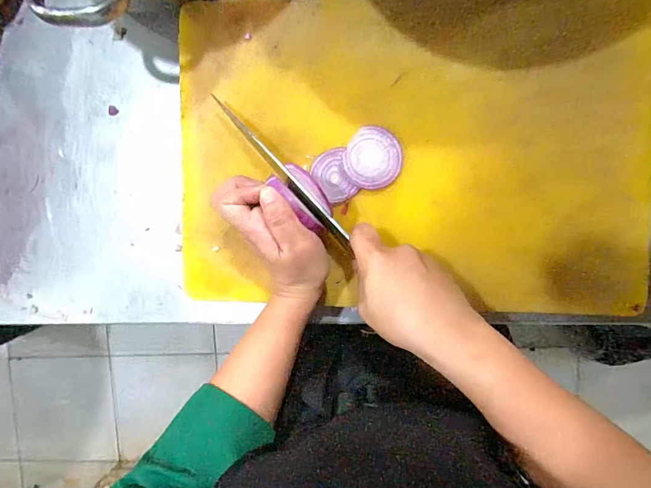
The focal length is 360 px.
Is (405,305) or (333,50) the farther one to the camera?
(333,50)

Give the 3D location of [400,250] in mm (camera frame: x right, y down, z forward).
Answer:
(60, 5, 288)

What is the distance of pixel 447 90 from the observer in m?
0.344

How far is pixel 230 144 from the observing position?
0.365 metres

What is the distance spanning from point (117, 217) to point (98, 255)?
0.165 ft

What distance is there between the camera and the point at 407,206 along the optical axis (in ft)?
1.164

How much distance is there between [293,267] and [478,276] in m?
0.180

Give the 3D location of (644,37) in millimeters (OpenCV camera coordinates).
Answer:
(277, -179, 317)

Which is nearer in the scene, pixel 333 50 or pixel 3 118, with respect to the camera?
pixel 333 50

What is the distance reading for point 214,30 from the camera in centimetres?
36.3

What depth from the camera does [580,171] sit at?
0.327m

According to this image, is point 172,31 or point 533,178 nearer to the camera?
point 533,178

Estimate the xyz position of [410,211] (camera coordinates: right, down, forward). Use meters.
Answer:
(0.083, -0.032, 0.355)

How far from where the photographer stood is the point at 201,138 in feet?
1.193

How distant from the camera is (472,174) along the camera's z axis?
34.3cm

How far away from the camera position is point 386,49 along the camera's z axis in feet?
1.141

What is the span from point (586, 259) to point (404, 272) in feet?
0.620

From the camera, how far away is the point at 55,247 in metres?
0.421

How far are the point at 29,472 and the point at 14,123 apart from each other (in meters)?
1.704

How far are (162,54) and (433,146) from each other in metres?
0.305

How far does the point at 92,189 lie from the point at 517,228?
0.452m

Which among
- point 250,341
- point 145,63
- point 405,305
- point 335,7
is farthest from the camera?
point 145,63

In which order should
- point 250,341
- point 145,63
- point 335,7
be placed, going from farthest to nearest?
point 145,63 → point 335,7 → point 250,341
